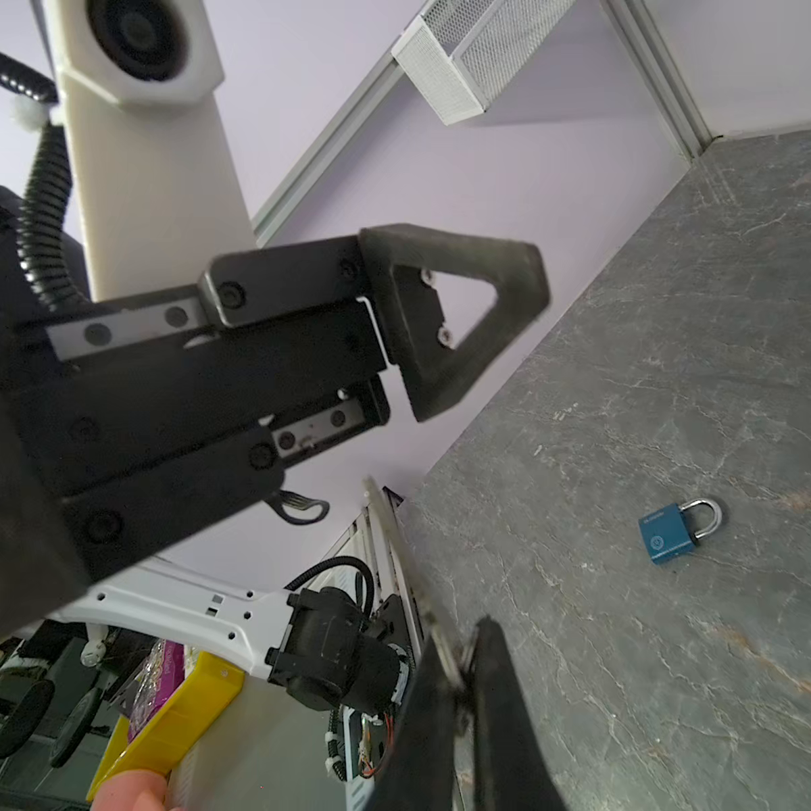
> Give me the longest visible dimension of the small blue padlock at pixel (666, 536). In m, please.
About 0.064 meters.
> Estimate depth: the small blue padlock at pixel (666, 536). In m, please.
About 0.361 meters.
